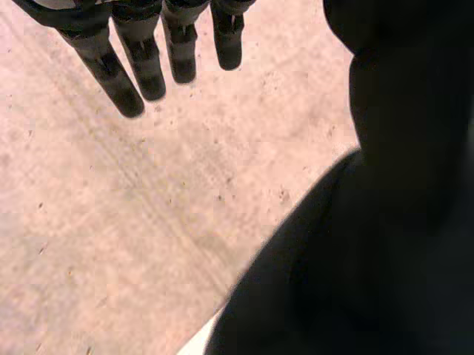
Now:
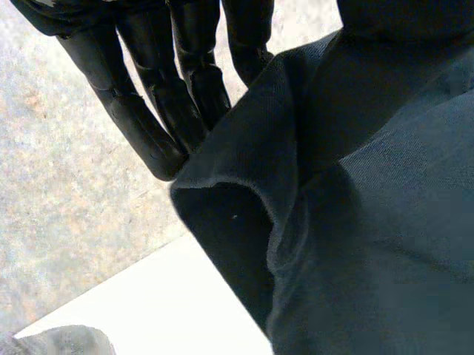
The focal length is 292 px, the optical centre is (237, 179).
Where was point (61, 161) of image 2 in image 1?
out of view
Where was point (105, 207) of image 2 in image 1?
[43, 338]
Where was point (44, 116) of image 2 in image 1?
out of view
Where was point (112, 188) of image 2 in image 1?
[52, 304]
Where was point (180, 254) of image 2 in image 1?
out of view
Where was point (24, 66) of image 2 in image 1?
out of view
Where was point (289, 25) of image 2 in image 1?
[246, 48]
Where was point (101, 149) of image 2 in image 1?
[26, 248]
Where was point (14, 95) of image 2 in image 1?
out of view
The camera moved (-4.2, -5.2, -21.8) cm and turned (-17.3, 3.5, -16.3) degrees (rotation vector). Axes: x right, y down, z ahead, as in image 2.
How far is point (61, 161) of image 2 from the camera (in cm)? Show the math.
In image 1: out of view, so can't triangulate
Depth ≈ 59.1 cm
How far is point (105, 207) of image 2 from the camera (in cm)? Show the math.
In image 1: (43, 338)
Lens distortion: small
Without the rotation = (43, 338) rotated by (17.3, -3.5, 16.3) degrees = (10, 184)
Shift in x = 10 - 105 = -95 px
Pixels from centre = 10 - 237 = -227 px
Depth = (focal length · move right - pixels from centre · move ahead) / shift = (292 · (-4.2) - (-227) · (-21.8)) / (-95) = (-1226.4 - 4948.6) / (-95) = -6175 / (-95) = 65.0 cm
